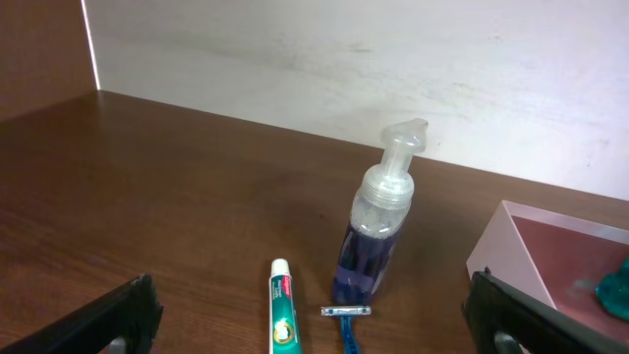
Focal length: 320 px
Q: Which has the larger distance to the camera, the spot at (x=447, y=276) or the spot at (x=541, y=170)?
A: The spot at (x=541, y=170).
